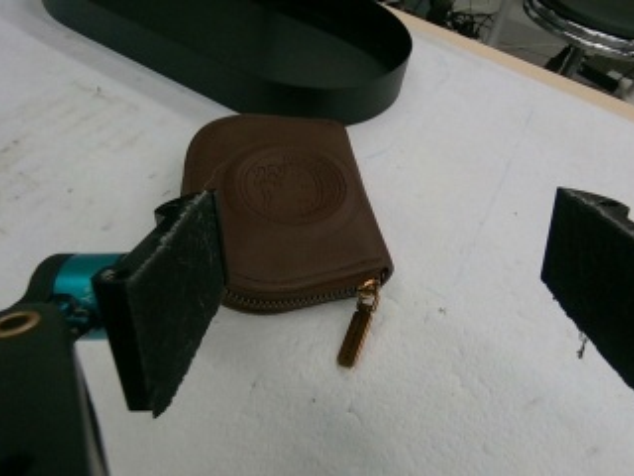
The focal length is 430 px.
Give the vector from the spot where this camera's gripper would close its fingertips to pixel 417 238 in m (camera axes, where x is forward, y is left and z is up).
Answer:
(0.110, -0.035, 0.006)

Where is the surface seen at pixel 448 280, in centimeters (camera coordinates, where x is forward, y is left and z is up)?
(20.5, -6.4, -2.1)

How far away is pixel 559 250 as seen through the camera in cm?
10.1

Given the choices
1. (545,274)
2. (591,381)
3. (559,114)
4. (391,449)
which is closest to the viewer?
(545,274)

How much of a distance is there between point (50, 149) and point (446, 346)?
0.22 m

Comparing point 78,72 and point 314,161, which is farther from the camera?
point 78,72

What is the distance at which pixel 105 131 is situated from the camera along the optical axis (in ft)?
0.82

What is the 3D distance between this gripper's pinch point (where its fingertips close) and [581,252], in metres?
0.05

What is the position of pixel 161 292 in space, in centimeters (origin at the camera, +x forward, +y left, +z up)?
(8.0, 2.8, -1.0)

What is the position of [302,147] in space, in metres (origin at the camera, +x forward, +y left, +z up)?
(0.214, 0.007, 0.045)

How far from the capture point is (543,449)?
15.8 cm

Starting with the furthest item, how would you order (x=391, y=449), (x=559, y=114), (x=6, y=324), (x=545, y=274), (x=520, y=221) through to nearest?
(x=559, y=114) > (x=520, y=221) > (x=391, y=449) > (x=545, y=274) > (x=6, y=324)

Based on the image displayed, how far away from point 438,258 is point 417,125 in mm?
112

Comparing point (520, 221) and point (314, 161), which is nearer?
point (314, 161)

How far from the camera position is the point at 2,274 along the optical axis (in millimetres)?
186

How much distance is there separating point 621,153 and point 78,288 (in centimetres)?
34.2

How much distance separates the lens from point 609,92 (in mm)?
1696

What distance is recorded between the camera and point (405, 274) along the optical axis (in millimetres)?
205

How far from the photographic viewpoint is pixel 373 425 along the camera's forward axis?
159mm

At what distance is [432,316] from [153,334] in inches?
5.56

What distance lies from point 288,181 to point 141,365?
0.13 m

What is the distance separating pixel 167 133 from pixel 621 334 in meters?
0.24

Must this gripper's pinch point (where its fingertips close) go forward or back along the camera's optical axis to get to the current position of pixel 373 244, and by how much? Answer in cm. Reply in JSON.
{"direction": "forward", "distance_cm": 7.1}

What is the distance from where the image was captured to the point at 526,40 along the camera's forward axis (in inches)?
74.48

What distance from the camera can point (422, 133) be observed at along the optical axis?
0.918 ft

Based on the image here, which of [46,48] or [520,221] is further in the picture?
[46,48]

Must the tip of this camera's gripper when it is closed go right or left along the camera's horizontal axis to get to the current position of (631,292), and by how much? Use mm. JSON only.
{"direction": "right", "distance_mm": 43}
